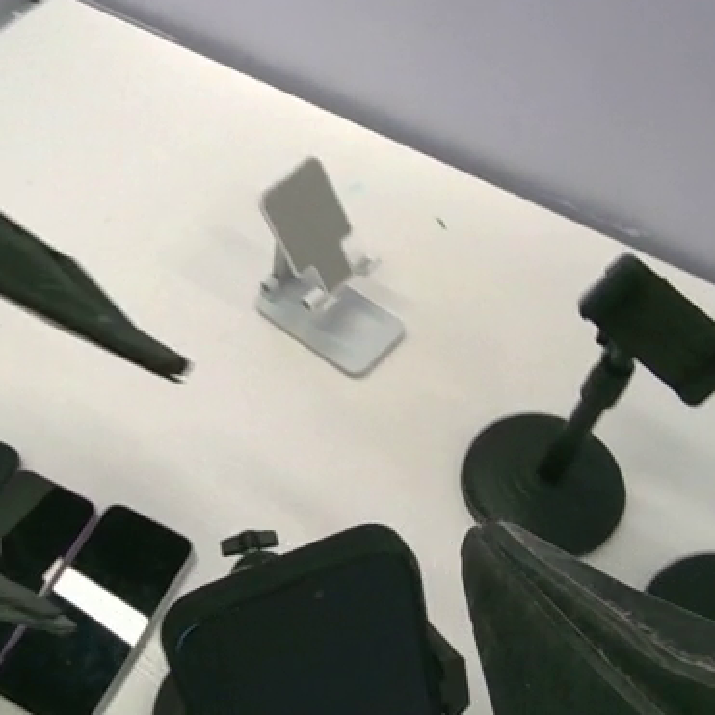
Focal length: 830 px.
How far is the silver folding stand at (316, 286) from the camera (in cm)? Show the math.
Physical span ≈ 15.8 cm
Edges: (266, 192), (363, 374)
Span in pixels = √((363 - 266)² + (374 - 192)²) = 206 px
Distance = focal length · physical span / span in pixels = 830 · 15.8 / 206 = 63.7 cm
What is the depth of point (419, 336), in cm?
66.1
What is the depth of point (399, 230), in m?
0.724
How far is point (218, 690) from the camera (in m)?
0.226
